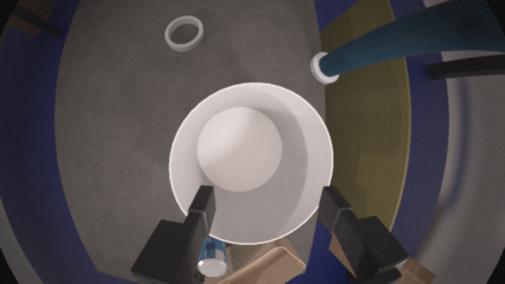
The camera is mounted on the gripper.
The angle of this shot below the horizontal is 77 degrees.
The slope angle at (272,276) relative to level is 90 degrees.
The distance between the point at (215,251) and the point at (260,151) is 25.9 centimeters.
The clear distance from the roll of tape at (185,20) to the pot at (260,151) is 17.0 centimeters.
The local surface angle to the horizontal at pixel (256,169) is 0 degrees.
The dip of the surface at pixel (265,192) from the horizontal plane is 86 degrees.
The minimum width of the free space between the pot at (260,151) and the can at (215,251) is 11.3 centimeters.
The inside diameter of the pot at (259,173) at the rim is 22.7 centimeters.
